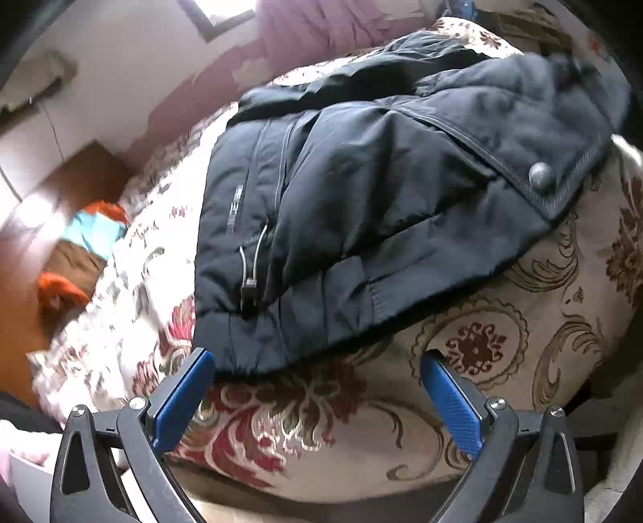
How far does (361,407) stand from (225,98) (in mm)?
1533

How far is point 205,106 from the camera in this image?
1.059 metres

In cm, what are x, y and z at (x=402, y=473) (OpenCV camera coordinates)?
(5.3, 12.0, 11.1)

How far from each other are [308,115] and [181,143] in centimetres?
105.0

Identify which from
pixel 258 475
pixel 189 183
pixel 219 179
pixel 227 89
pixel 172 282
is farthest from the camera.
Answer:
pixel 227 89

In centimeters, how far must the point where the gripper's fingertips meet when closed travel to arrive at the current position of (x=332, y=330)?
1.6

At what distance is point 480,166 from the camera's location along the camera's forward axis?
0.365 ft

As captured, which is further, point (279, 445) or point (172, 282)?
point (172, 282)

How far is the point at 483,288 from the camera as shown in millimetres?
130

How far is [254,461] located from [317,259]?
4.76 inches

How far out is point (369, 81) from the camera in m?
0.268

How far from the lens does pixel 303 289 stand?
0.134m

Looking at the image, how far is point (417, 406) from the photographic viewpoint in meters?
0.124

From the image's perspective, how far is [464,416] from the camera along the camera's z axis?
0.210ft

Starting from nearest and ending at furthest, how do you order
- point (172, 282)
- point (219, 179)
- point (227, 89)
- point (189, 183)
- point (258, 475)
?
1. point (258, 475)
2. point (172, 282)
3. point (219, 179)
4. point (189, 183)
5. point (227, 89)

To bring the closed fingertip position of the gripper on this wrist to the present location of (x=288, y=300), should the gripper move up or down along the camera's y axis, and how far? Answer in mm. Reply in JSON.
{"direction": "up", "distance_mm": 23}

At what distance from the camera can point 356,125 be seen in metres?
0.152

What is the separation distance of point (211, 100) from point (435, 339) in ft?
5.055

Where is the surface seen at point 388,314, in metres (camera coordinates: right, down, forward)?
(0.034, 0.017, 0.114)

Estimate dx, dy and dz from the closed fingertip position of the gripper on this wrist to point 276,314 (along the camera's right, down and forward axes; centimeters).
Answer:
(-2.2, -1.5, 0.7)

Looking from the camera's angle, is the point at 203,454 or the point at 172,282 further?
the point at 172,282

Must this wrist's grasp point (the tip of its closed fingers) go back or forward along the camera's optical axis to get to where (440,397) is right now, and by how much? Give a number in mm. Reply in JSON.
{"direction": "back", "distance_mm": 46}

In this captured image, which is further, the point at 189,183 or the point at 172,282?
the point at 189,183

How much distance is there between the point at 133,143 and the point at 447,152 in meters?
1.742

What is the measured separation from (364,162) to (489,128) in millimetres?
91

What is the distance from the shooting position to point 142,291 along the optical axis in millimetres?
199

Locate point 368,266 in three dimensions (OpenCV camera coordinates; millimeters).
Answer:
(26, -6, 124)
